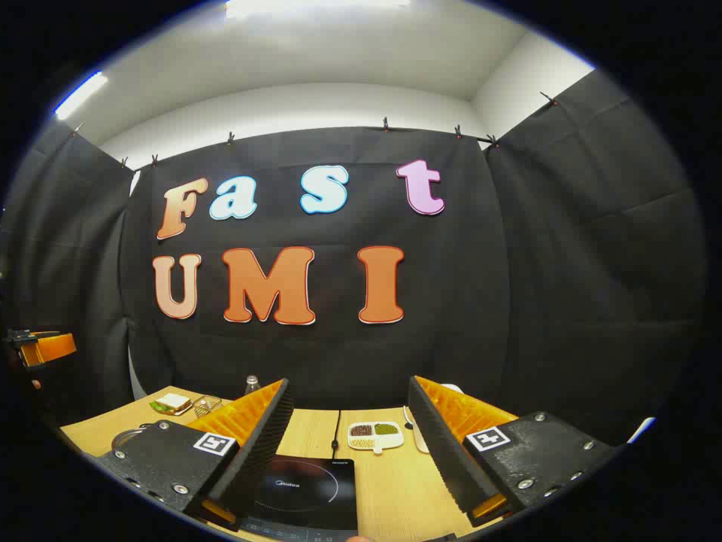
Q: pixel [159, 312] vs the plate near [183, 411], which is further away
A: pixel [159, 312]
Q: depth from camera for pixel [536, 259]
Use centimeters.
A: 78.5 cm
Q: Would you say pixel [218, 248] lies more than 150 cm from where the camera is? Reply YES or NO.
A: NO
